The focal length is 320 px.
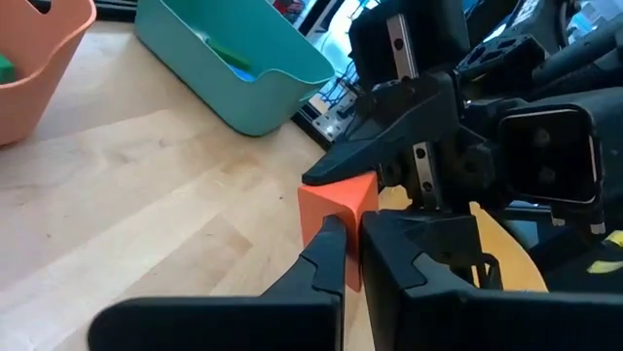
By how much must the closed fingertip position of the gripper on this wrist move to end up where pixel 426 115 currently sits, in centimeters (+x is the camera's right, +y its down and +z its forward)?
(4.2, -4.9, 3.7)

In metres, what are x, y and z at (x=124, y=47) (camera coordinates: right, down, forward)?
(-0.248, -0.172, 0.408)

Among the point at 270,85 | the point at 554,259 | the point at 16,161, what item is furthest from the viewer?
the point at 554,259

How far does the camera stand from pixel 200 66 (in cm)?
40.5

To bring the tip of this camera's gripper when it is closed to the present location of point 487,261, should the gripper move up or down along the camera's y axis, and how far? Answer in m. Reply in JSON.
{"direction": "down", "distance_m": 0.025}

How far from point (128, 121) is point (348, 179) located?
0.301 metres

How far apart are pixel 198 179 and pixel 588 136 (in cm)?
32.0

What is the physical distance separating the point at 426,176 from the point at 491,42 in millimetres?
150

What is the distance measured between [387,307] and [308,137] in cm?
50.9

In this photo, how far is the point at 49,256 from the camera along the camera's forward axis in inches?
8.38

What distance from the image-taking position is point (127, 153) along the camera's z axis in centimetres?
30.6

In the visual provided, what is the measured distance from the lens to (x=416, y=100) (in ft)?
0.495

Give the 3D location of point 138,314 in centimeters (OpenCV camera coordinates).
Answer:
(-2.0, 1.5, 3.6)

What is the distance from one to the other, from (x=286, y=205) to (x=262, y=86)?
5.93 inches

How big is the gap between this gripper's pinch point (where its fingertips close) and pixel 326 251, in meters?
0.034

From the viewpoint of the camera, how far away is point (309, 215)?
11.9 cm

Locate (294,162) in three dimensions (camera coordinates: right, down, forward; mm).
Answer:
(-30, -26, 482)

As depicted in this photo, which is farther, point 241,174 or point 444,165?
point 241,174

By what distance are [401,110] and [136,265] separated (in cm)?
22.7

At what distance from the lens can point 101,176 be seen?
27.3cm

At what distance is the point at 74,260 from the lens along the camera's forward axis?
0.725 feet

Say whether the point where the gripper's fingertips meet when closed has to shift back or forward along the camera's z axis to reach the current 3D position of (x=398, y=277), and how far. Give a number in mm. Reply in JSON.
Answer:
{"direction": "back", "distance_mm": 46}

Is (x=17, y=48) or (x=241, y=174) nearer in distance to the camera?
(x=17, y=48)

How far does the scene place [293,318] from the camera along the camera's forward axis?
3.6cm

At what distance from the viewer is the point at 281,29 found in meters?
0.528

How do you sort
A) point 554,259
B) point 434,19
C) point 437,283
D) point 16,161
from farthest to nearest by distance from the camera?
point 554,259, point 16,161, point 434,19, point 437,283

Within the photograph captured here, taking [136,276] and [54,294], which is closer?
[54,294]
